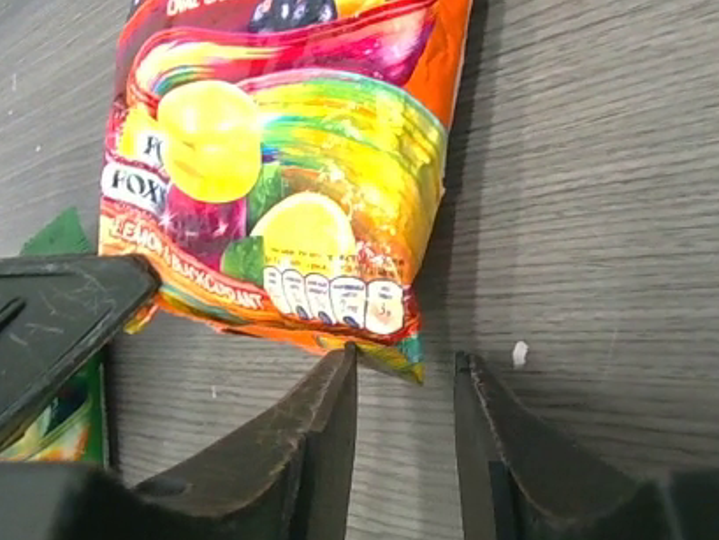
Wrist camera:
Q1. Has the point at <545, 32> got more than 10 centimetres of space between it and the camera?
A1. yep

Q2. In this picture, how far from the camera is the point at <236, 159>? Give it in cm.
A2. It's about 16.4 centimetres away.

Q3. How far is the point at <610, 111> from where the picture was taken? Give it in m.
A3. The point at <610, 111> sits about 0.136 metres away.

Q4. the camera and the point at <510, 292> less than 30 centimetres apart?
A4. yep

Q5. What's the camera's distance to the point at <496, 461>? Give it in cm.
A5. About 8.5 centimetres.

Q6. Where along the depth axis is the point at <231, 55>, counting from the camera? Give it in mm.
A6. That's 167 millimetres.

